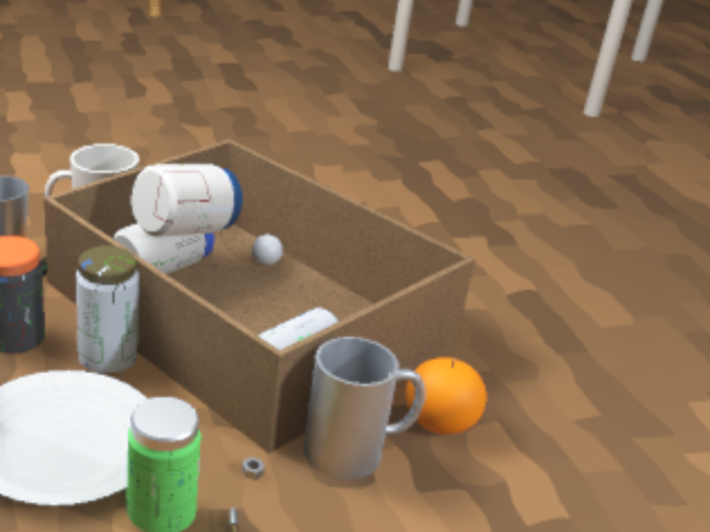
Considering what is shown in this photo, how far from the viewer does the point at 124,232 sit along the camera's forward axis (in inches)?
45.75

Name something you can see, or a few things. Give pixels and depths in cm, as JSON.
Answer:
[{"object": "jar", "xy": [185, 200], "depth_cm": 110.3}, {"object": "mug", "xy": [353, 409], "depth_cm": 90.6}]

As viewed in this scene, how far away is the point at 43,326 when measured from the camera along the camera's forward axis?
41.51 inches

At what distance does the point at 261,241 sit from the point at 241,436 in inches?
13.45

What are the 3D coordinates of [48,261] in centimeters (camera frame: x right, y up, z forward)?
(-37.4, 0.7, 115.4)

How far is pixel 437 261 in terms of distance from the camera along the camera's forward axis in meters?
1.14

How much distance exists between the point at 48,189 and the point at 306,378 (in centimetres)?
49.2

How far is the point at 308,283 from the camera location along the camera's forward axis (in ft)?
4.09

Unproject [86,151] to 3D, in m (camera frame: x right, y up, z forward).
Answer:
(-0.355, 0.155, 1.265)

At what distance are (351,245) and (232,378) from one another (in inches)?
12.24

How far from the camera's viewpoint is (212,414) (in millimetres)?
1002

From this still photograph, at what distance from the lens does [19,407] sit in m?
0.95

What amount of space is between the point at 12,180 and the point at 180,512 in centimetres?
53.7

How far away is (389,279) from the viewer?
1194mm

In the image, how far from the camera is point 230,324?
94.0 cm
